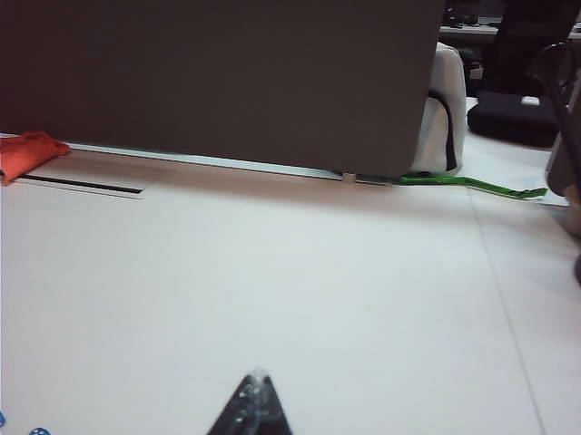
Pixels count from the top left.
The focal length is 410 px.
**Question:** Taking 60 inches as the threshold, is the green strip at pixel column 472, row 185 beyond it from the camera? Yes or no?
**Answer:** No

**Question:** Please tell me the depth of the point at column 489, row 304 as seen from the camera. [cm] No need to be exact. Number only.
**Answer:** 46

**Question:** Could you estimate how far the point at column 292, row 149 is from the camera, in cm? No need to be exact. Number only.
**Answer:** 70

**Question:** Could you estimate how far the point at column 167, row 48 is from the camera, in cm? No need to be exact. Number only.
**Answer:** 66

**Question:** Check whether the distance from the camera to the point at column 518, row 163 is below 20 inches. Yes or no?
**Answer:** No

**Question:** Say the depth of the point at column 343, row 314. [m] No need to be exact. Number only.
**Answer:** 0.44

